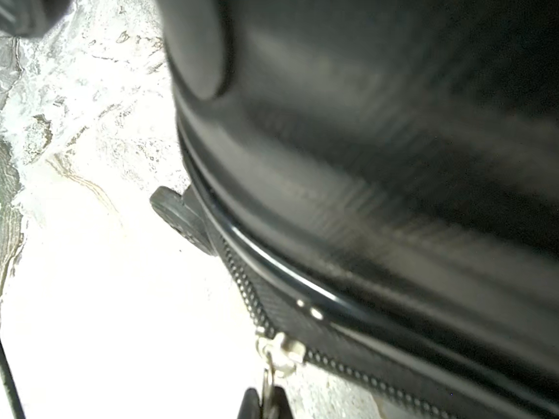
Prompt: So which is further, the point at [205, 287] or the point at [0, 56]?
Response: The point at [0, 56].

Prompt: So which is further, the point at [247, 343] or the point at [35, 299]?
Response: The point at [35, 299].

Prompt: So which is further, the point at [102, 173] or the point at [282, 395]?
Response: The point at [102, 173].

Prompt: i need the depth for the point at [200, 330]
Report lengths in centimetres. A rough figure will do.
Response: Around 19cm.

